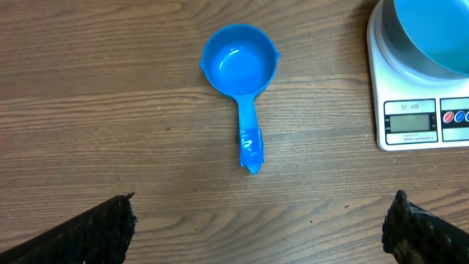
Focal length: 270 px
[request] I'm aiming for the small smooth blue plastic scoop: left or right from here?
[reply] Left.
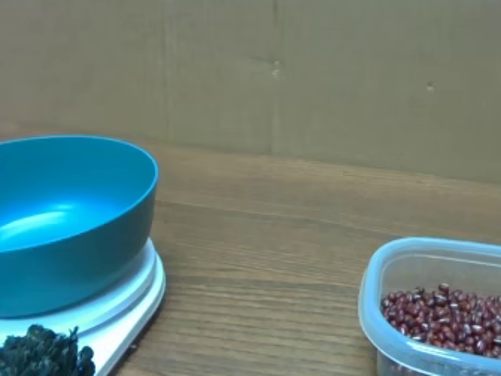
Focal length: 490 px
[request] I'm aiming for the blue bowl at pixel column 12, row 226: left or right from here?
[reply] Left.
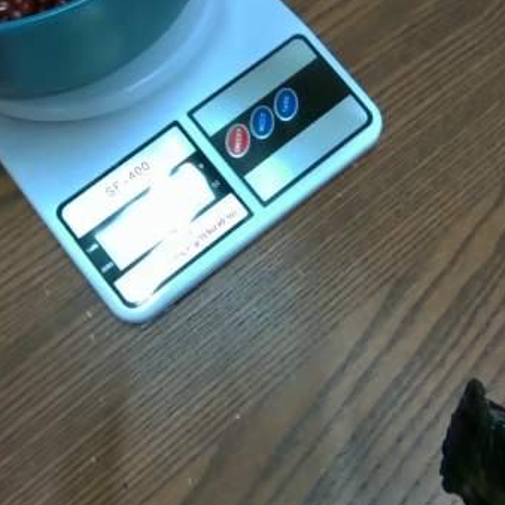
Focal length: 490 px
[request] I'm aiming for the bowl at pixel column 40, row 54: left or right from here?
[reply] Left.
